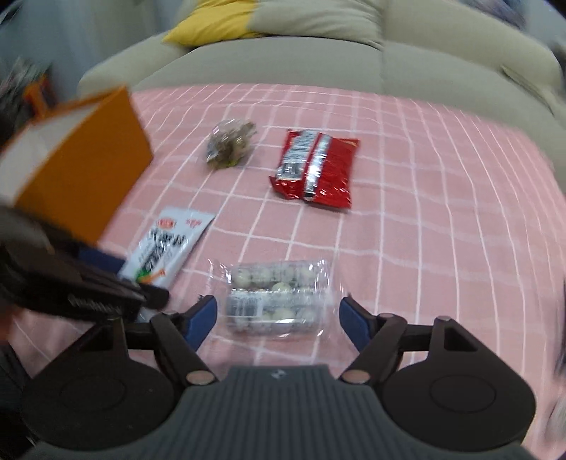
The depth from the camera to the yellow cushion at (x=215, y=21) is 70.3 cm.
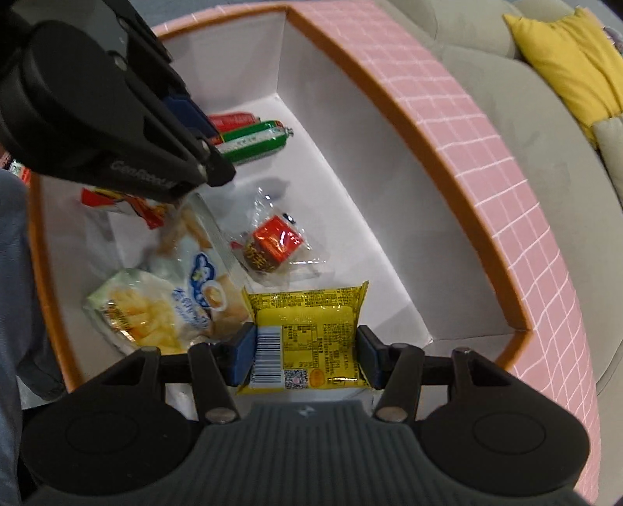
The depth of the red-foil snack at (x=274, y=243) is 18.7 cm.
